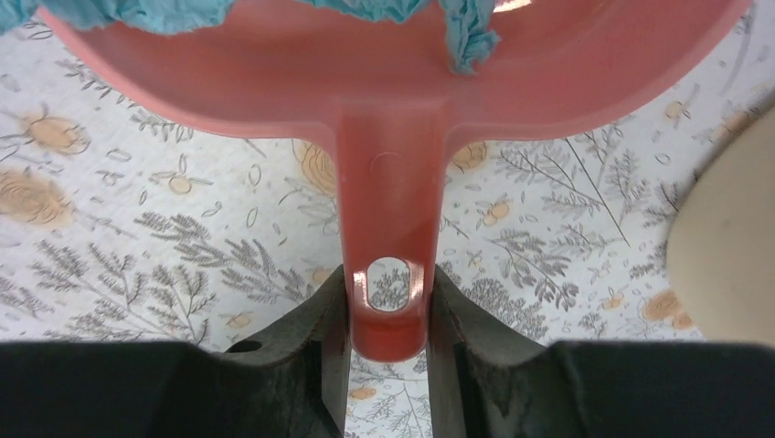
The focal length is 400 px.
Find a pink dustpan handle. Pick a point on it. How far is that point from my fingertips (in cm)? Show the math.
Where the fingertips would meet: pixel (389, 272), depth ≈ 14.9 cm
Pink dustpan handle: pixel (391, 159), depth ≈ 9.4 cm
Forward = object depth − fingertip depth = 9.4 − 14.9 = -5.5 cm
Right of the fingertips ≈ 0.1 cm
Down from the fingertips ≈ -3.3 cm
Straight-line distance = √(forward² + right² + down²) = √((-5.5)² + 0.1² + (-3.3)²) = 6.4 cm
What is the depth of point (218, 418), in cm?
3.9
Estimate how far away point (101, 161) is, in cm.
16.5
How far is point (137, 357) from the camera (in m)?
0.03
